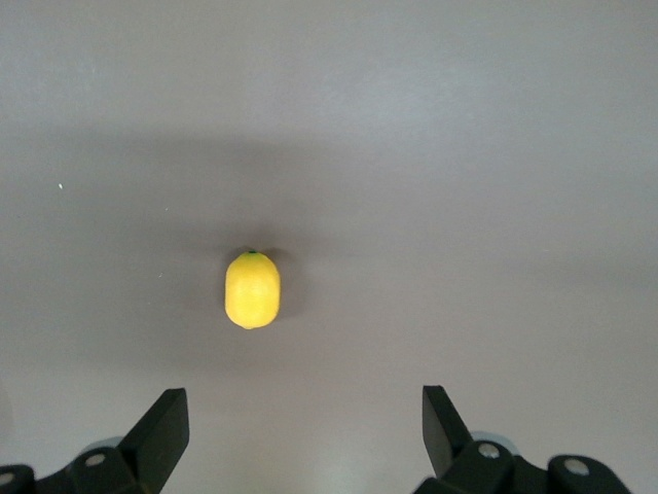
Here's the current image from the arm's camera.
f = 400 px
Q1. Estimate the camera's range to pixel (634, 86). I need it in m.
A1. 0.411 meters

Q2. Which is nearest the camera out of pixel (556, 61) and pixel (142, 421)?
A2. pixel (142, 421)

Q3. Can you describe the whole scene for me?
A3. A single yellow lemon sits on a plain, smooth grey surface with soft shadows around it. Two black gripper fingers with round metal fasteners reach in from the bottom corners of the view. The rest of the surface is almost empty, apart from a few tiny bright specks.

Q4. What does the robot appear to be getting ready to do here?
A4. It looks like the gripper may be about to pick up the lemon.

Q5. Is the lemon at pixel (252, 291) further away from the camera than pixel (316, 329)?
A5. no

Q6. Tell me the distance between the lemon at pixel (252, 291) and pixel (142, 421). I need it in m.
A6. 0.288 meters

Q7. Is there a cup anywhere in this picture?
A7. No, there isn't a cup.

